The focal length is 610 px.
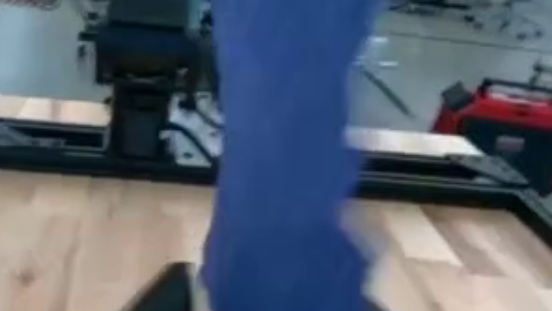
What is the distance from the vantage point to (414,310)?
17.27 inches

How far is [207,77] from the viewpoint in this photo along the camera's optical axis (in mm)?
524

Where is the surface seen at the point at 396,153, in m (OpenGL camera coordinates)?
(0.121, 0.001, -0.656)

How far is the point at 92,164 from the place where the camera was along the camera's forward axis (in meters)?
0.524

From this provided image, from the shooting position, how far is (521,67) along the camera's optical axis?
4344 mm

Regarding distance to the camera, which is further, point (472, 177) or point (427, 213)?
point (472, 177)

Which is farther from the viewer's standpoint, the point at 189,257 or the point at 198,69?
the point at 198,69

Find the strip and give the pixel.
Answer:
[284, 181]

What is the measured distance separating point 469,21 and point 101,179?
4.926 meters

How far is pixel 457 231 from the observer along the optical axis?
0.563 metres

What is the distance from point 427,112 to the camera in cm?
324.6

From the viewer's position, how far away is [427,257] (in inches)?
20.11

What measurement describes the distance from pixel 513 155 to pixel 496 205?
2.088 m

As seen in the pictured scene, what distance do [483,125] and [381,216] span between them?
206.1 centimetres

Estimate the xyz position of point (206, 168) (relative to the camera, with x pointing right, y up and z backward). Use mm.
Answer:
(-64, -12, -547)

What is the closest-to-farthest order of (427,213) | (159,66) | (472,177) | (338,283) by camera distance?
1. (338,283)
2. (159,66)
3. (427,213)
4. (472,177)

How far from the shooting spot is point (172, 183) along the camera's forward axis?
542mm

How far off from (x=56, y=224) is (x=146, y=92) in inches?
5.60
